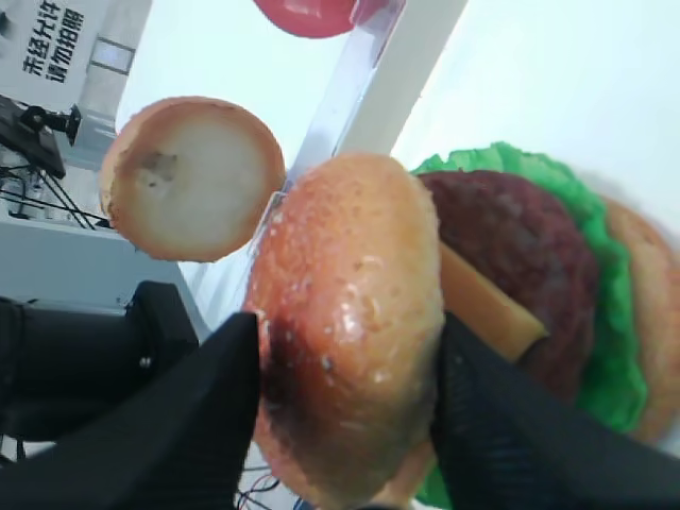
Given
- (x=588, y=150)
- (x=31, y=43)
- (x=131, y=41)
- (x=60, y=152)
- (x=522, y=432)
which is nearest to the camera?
(x=522, y=432)

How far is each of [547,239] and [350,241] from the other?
0.06 meters

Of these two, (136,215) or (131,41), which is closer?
(136,215)

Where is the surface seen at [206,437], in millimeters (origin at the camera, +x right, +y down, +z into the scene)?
(-18, 26, 69)

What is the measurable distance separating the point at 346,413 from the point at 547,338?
0.201 ft

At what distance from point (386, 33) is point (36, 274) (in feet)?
2.62

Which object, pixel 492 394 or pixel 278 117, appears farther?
pixel 278 117

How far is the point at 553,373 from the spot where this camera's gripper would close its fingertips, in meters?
0.06

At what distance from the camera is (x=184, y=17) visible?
502mm

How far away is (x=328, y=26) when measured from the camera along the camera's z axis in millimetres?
249

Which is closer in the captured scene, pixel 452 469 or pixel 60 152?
pixel 452 469

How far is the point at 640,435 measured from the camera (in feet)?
0.44

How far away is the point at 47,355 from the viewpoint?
1.193 feet

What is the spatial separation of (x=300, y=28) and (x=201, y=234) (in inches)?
4.75

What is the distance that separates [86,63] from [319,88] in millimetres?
2653

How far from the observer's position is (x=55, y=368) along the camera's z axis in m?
0.36

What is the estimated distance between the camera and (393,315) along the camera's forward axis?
97 mm

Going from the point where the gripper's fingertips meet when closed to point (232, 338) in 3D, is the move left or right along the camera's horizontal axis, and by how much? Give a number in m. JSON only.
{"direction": "left", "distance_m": 0.021}

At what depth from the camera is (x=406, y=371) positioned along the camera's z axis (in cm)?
9.6

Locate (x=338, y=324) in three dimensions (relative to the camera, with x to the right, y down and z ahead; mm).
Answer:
(-1, 17, 100)

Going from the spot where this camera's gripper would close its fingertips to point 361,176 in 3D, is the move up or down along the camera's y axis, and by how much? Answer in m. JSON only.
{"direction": "up", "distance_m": 0.039}

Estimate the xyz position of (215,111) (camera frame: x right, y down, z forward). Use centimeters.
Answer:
(-6.5, -6.5, 26.4)

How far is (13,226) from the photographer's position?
80.0 cm

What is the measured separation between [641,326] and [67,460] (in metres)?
0.13

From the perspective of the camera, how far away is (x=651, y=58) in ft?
0.54

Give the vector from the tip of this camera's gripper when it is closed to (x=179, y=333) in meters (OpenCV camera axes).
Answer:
(-0.129, 0.049, 0.287)

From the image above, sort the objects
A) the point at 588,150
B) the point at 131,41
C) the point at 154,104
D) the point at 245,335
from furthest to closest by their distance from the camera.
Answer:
the point at 131,41
the point at 154,104
the point at 588,150
the point at 245,335
